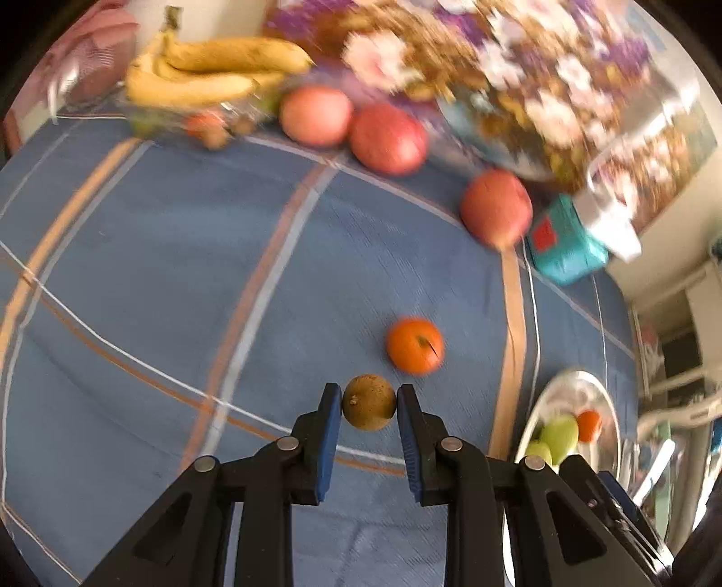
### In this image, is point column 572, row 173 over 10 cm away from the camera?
yes

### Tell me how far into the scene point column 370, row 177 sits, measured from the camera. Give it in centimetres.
24.3 cm

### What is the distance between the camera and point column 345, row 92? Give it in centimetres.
23.7 cm

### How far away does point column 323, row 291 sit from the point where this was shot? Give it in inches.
7.4 in

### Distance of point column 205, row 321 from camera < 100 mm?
no

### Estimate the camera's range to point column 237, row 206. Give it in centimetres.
18.8 cm

